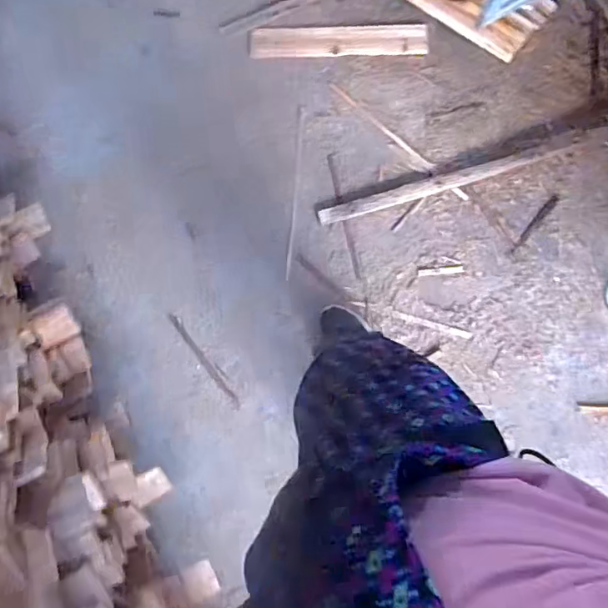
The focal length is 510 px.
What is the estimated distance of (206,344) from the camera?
1398 mm

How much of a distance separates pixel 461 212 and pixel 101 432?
1.017m

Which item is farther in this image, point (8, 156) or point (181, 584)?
point (8, 156)

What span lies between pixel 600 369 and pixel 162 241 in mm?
1194

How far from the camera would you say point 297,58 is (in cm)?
135.6

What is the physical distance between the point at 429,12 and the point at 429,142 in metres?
0.358

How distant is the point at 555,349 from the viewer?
138.0cm

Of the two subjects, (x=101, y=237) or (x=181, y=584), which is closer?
(x=181, y=584)

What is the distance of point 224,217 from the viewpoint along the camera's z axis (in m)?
1.410

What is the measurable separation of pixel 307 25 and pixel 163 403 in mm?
1105

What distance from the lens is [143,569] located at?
1.120 m

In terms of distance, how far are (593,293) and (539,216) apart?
0.762ft

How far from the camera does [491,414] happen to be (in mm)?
1386

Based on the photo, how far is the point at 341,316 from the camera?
1.396 m

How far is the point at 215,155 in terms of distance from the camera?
139.6cm

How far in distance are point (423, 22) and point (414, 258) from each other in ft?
2.124

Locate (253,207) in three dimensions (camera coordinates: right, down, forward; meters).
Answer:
(-0.141, -0.279, 1.400)

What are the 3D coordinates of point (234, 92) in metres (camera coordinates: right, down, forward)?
(-0.195, -0.601, 1.358)

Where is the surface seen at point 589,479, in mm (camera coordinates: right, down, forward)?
(694, 411, 1379)

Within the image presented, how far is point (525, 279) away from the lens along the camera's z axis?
1.370 m
